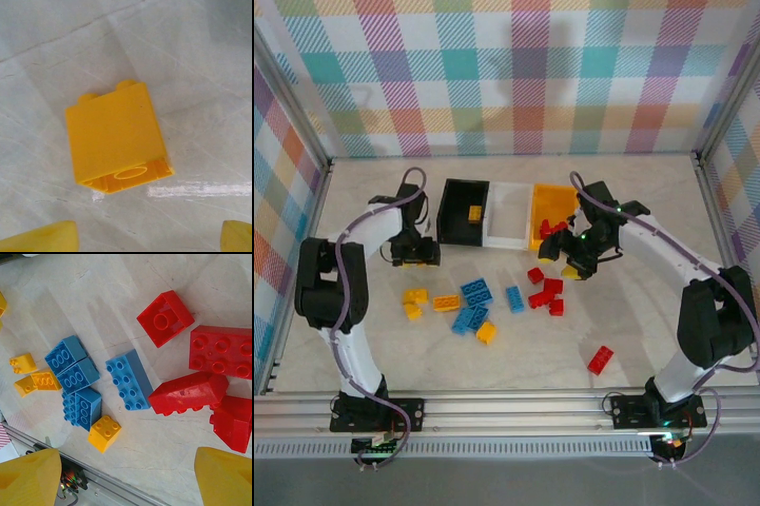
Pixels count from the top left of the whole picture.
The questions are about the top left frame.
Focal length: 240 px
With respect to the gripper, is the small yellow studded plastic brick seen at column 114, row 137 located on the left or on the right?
left
